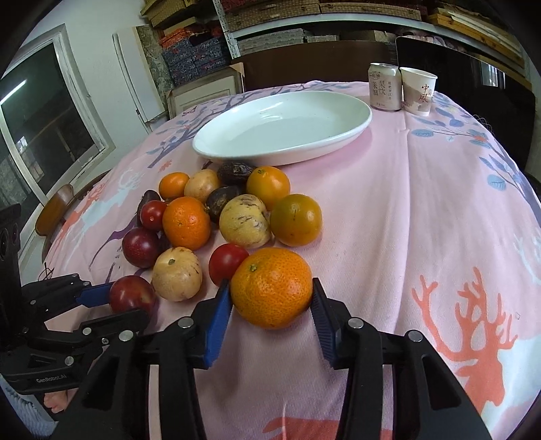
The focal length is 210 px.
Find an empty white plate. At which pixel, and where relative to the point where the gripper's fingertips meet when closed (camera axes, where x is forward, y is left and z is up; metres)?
(284, 132), offset (0.154, -0.017, 0.181)

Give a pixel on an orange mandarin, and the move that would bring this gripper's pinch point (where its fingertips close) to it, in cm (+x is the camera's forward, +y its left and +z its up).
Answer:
(271, 288), offset (-3.1, 0.2, 0.9)

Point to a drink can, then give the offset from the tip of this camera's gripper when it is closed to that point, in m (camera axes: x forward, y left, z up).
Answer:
(384,86), offset (0.133, -0.197, 0.291)

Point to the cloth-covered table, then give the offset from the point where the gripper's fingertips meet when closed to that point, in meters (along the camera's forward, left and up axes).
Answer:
[423, 203], offset (0.018, -0.132, 0.061)

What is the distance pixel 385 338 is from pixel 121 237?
0.295 metres

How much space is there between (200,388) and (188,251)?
96 mm

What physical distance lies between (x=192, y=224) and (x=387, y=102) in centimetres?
37.8

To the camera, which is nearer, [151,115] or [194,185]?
[194,185]

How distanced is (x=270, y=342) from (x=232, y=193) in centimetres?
12.8

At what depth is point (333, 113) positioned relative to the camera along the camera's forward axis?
11.37 inches

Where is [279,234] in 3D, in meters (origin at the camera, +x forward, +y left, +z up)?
(0.145, -0.005, -0.003)

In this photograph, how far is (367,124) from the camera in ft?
0.636

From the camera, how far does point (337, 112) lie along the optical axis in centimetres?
28.5

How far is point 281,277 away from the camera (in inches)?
3.93

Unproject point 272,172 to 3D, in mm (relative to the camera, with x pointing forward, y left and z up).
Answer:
(169, -1, 48)

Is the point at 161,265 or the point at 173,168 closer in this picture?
the point at 161,265

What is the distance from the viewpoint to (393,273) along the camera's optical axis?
0.119 m

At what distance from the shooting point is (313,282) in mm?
111

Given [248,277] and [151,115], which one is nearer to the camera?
[248,277]

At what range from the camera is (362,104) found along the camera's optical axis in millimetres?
245

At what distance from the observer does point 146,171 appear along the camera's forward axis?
0.340 metres

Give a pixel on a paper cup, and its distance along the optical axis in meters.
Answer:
[418,91], 0.231 meters
